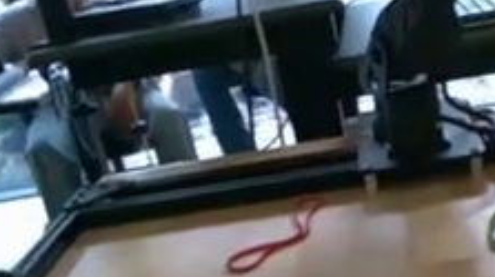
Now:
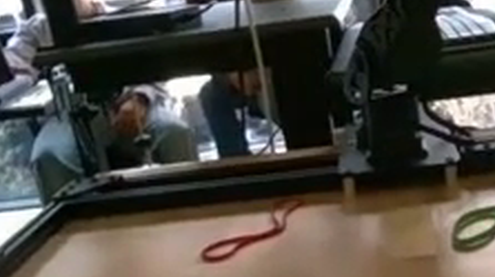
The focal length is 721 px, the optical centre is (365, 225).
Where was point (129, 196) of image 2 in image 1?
[142, 203]
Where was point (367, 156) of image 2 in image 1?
[387, 149]
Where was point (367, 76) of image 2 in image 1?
[384, 67]
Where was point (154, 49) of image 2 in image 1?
[153, 43]
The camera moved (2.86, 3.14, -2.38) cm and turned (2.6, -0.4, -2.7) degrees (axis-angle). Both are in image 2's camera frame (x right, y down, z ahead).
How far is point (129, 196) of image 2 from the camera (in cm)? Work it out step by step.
Match in image 1: (142, 203)
Lens distortion: small
Without the rotation = (142, 203) rotated by (-2.6, 0.4, 2.7) degrees = (148, 225)
Parallax in y = 225 - 196 = 29 px
Pixels from centre = 225 - 225 = 0 px
Depth = (focal length * move down - pixels from centre * move ahead) / parallax = (721 * 3.14 - 0 * (-2.38)) / 29 = (2263.94 - 0) / 29 = 2263.94 / 29 = 78.1 cm
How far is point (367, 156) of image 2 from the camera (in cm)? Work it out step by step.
Match in image 1: (387, 149)
Lens distortion: small
Without the rotation = (387, 149) rotated by (-2.6, 0.4, 2.7) degrees = (395, 183)
Parallax in x = 395 - 367 = 28 px
Pixels from centre = 395 - 365 = 30 px
Depth = (focal length * move right - pixels from centre * move ahead) / parallax = (721 * 2.86 - 30 * (-2.38)) / 28 = (2062.06 - (-71.4)) / 28 = 2133.46 / 28 = 76.2 cm
